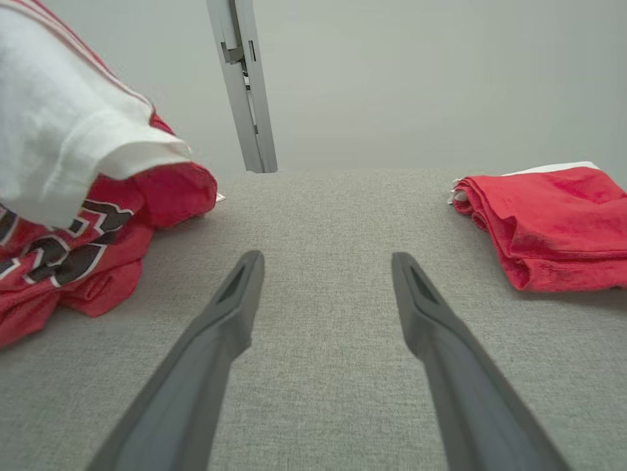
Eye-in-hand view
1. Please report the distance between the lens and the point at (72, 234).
8.4 in
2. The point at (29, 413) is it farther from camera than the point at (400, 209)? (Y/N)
N
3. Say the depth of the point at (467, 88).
24.4 in
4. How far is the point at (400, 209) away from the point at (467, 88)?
17.8 in
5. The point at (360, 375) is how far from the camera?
7.2 in
